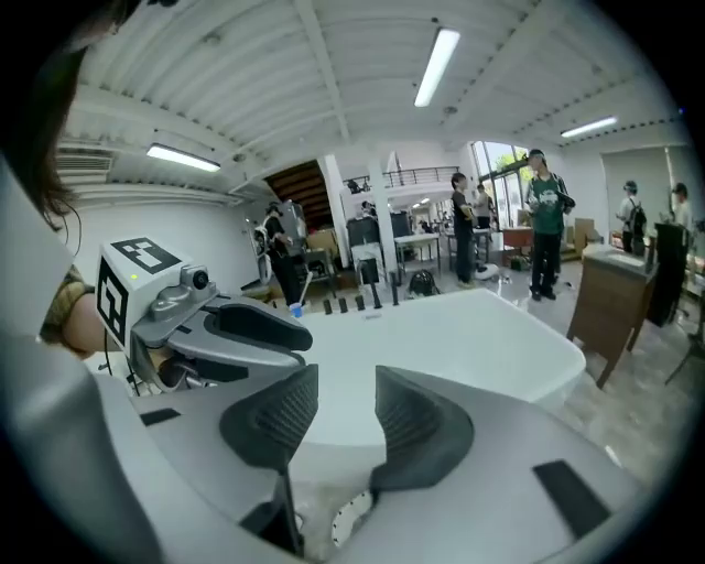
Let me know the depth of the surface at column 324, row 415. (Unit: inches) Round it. Approx. 30 in.
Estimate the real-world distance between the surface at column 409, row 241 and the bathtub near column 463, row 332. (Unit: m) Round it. Approx. 2.16 m.
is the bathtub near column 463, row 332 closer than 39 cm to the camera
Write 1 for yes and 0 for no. 0
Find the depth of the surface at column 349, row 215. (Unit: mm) Approx. 4058 mm.
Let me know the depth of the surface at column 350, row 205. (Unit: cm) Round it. Approx. 405 cm.
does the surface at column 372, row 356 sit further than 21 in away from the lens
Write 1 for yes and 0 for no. 1
